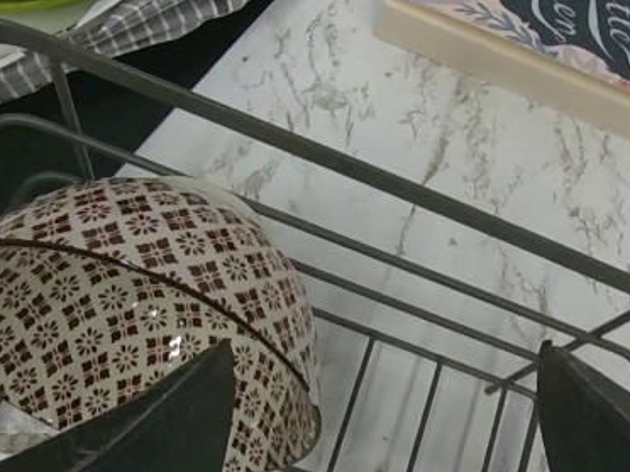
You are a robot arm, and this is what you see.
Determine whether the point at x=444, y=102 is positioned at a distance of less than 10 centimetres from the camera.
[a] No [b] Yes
[a] No
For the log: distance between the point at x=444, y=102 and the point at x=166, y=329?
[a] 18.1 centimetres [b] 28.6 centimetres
[a] 18.1 centimetres
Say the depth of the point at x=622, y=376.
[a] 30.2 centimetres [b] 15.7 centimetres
[a] 30.2 centimetres
